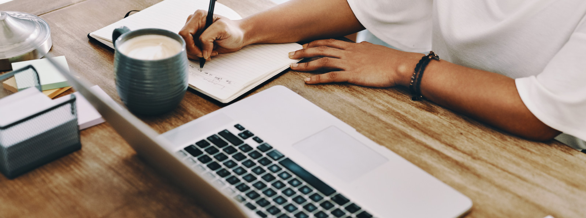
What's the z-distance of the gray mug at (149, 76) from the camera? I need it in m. 0.591 m
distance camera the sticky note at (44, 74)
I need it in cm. 67.7 cm
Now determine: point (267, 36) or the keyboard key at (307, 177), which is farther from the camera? point (267, 36)
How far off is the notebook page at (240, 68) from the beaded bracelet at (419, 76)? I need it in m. 0.258 m
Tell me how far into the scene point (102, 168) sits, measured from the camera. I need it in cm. 58.0 cm
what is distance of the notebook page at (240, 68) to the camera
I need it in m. 0.763 m
